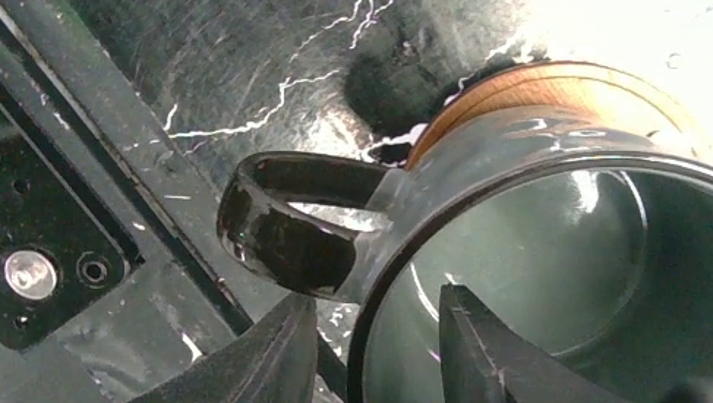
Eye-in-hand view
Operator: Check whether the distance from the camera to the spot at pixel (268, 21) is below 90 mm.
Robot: no
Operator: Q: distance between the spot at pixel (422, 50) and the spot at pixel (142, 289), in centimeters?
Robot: 14.2 cm
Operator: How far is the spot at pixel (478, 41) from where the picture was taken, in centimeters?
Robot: 20.7 cm
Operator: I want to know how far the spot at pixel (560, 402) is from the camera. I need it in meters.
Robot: 0.074 m
